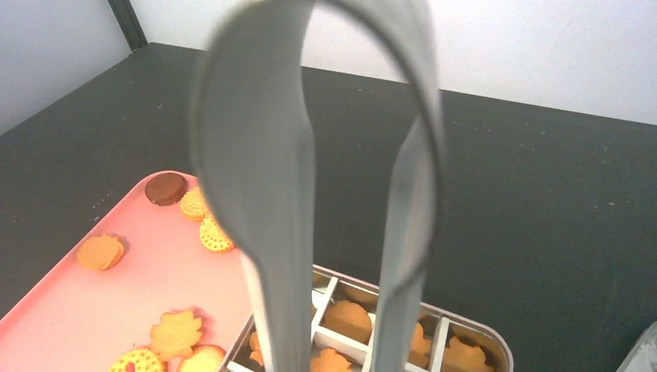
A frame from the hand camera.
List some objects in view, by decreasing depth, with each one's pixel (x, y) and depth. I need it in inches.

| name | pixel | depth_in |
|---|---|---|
| brown round cookie | [164, 189] | 15.3 |
| round yellow cookie | [193, 205] | 14.8 |
| round yellow cookie | [212, 237] | 13.5 |
| orange flower-shaped cookie | [101, 253] | 13.2 |
| pink tray | [77, 318] | 12.0 |
| orange flower-shaped cookie | [176, 334] | 11.0 |
| orange flower-shaped cookie | [420, 347] | 9.9 |

